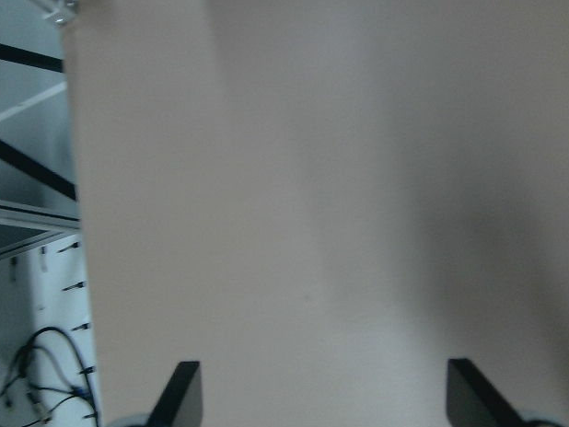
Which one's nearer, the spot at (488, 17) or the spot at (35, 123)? the spot at (488, 17)
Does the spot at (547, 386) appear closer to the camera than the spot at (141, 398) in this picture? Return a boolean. true
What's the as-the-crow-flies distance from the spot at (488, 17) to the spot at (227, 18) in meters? 0.276 m
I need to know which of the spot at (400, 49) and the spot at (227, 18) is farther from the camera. the spot at (227, 18)
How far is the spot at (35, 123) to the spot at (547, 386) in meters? 1.697 m
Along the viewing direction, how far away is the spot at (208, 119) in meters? 0.485 m
